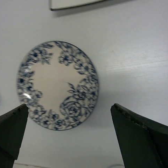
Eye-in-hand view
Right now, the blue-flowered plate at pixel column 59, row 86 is 0.196 m from the gripper tips.
